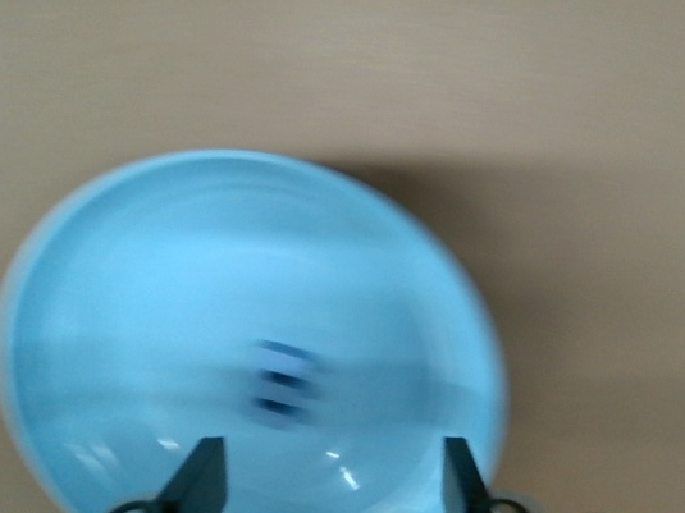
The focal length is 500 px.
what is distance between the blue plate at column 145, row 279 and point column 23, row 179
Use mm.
Roughly 64 mm
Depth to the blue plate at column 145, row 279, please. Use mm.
Roughly 201 mm
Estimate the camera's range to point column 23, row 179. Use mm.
Roughly 204 mm
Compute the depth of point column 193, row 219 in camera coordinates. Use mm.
Roughly 189 mm
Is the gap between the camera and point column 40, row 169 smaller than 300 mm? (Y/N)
Y
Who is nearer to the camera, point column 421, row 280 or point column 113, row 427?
Point column 421, row 280
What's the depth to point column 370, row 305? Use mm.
Roughly 197 mm
